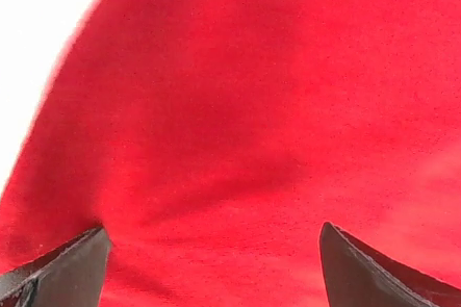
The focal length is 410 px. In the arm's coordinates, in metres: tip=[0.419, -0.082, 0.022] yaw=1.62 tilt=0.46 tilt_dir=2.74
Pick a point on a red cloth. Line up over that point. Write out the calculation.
Red cloth: pixel (254, 91)
Going straight down, the gripper lands at: (209, 233)
Error right in the image ~ 0.015 m
Error up in the image ~ 0.052 m
Image right, in the arm's axes = (cos(yaw), sin(yaw)) = (cos(1.62), sin(1.62)) = (-0.049, 0.999)
Image up, in the arm's axes = (-sin(yaw), cos(yaw)) = (-0.999, -0.049)
Move = error right * image right + error up * image up = 0.015 * (-0.049, 0.999) + 0.052 * (-0.999, -0.049) = (-0.053, 0.012) m
Target = tip + move = (0.419, -0.082) + (-0.053, 0.012) = (0.366, -0.070) m
Distance to move = sqrt((-0.053)**2 + 0.012**2) = 0.054 m
Lined up to begin with (within 0.02 m)? 0.054 >= 0.02, so no
